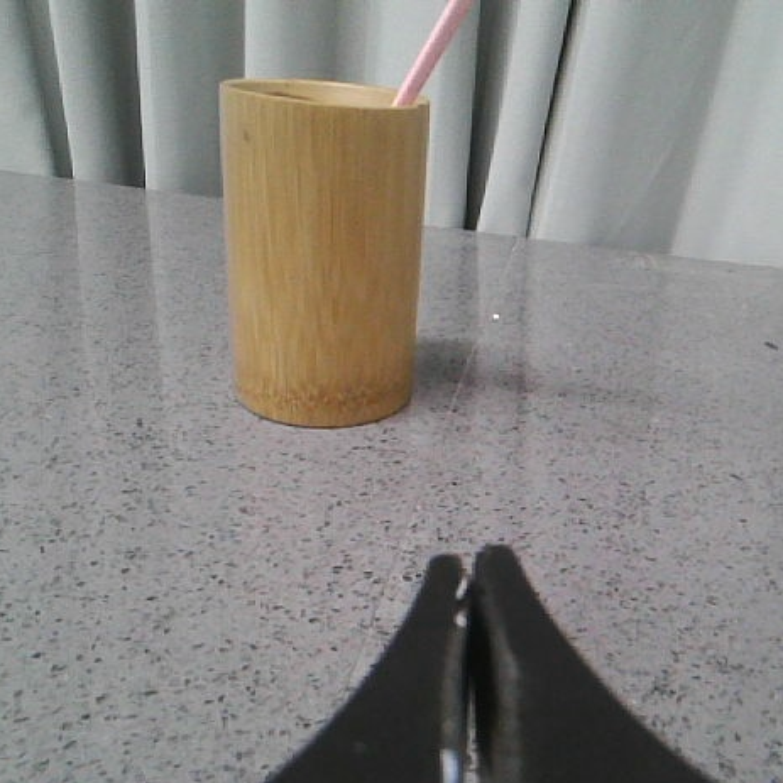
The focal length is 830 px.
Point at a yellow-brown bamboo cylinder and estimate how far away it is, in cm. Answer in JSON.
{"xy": [323, 161], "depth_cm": 29.6}
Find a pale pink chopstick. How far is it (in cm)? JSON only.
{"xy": [432, 54], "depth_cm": 30.1}
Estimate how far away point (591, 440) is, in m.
0.36
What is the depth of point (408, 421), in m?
0.36
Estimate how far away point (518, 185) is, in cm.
66.4
